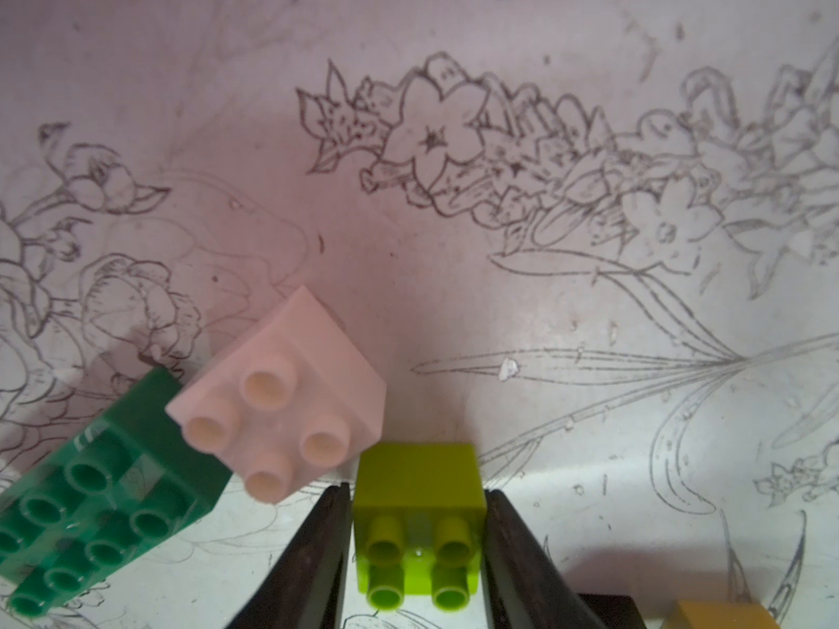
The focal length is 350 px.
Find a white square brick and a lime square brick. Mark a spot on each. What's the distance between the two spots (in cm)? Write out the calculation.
White square brick: pixel (280, 407), depth ~ 6.7 cm
Lime square brick: pixel (420, 494), depth ~ 8.4 cm
Offset across the image ~ 3.6 cm
Depth offset = 8.4 - 6.7 = 1.7 cm
Total distance = sqrt(offset across the image**2 + depth offset**2) = sqrt(3.6**2 + 1.7**2) = 4.0 cm
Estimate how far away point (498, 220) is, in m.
0.08
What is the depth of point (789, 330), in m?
0.09
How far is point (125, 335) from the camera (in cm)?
8.7
